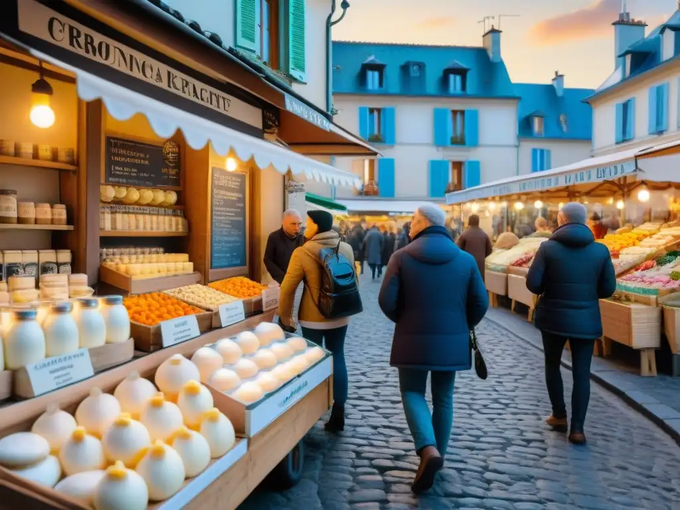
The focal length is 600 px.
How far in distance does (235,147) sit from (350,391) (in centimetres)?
335

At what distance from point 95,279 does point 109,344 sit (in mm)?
1980

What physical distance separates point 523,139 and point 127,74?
33234mm

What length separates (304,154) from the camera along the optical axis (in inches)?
408

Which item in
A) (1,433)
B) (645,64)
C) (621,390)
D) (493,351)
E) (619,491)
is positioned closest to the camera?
(1,433)

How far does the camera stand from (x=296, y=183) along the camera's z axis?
9.45m

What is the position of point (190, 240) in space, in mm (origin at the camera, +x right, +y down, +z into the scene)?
(-1648, -165, 6602)

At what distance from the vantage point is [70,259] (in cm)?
498

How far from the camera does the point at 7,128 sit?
465cm

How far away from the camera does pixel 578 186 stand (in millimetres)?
13875

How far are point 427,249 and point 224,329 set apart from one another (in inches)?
69.0

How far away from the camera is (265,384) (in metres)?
3.79

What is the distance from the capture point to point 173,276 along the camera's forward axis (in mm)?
5910

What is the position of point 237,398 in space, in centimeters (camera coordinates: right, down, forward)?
(-60, 84, 349)

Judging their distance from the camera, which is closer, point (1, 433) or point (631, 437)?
point (1, 433)

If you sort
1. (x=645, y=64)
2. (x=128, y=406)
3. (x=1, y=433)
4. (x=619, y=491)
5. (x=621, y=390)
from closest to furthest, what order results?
(x=1, y=433), (x=128, y=406), (x=619, y=491), (x=621, y=390), (x=645, y=64)

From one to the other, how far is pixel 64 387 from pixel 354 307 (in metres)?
2.60

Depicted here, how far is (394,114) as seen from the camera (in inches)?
1281

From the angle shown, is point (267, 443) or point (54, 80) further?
point (54, 80)

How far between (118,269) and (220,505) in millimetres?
2944

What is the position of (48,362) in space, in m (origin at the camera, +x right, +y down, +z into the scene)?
(-1.40, 0.52, 2.88)

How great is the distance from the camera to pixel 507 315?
12289 mm

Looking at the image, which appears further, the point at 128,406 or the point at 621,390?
the point at 621,390
